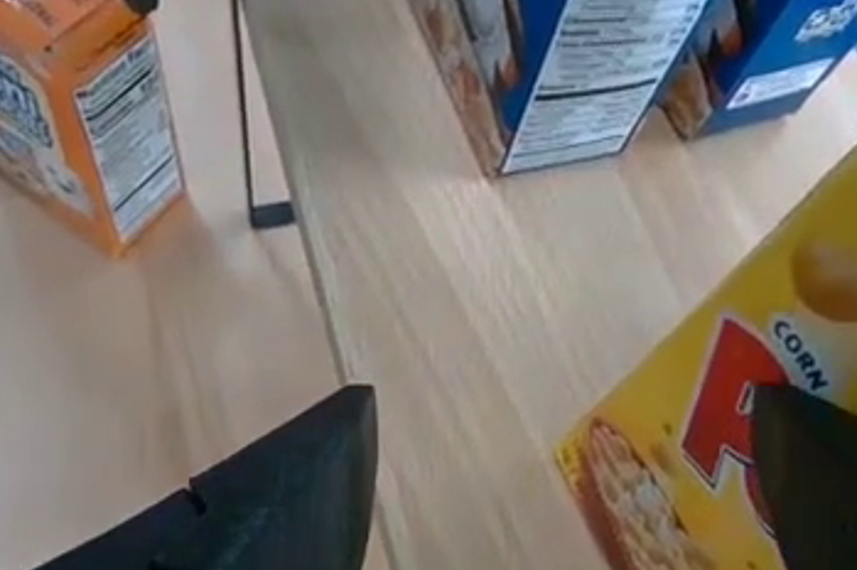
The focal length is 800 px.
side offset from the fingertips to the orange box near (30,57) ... left: 15 cm
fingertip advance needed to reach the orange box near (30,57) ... 15 cm
